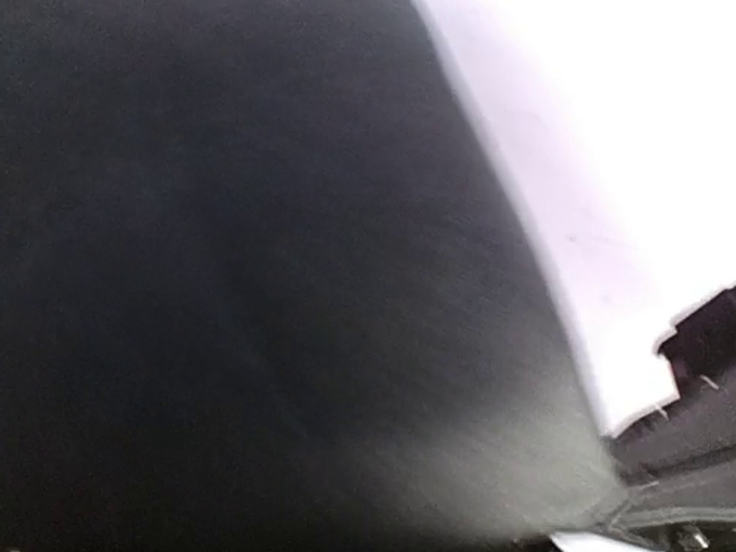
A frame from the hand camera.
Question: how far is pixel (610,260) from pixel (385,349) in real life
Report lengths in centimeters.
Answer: About 50.4 centimeters.

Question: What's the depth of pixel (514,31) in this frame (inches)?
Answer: About 19.6 inches.

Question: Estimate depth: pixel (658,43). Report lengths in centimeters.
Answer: About 42.7 centimeters.

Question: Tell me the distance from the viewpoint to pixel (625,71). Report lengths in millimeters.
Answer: About 451 millimeters.

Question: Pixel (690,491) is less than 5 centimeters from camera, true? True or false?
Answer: False.

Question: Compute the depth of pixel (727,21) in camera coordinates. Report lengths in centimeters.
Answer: About 38.4 centimeters.

